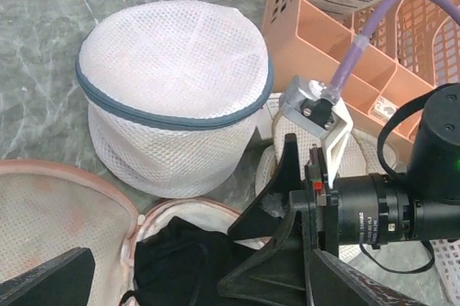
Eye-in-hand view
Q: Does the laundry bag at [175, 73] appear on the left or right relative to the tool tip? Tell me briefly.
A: Confirmed: left.
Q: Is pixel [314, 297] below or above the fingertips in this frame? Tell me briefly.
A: Pixel [314, 297] appears below the fingertips in the frame.
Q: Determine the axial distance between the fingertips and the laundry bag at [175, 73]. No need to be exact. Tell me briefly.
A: 8 inches in the pointing direction.
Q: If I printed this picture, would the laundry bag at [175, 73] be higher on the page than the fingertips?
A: Yes.
